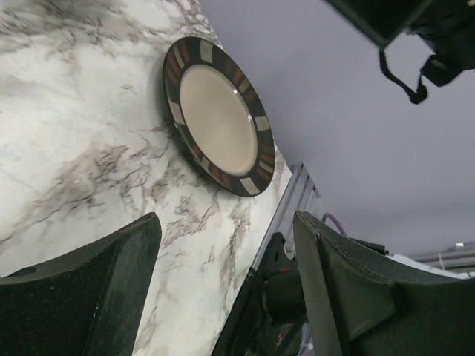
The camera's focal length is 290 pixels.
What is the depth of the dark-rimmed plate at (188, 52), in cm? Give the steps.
True span ≈ 21.9 cm
Edge pixels: (180, 39), (258, 195)
Span in pixels = √((258 - 180)² + (195 - 39)²) = 174 px
Distance = focal length · true span / span in pixels = 290 · 21.9 / 174 = 36.5 cm
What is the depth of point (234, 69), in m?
0.45
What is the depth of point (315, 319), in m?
0.10
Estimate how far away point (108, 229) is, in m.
0.24
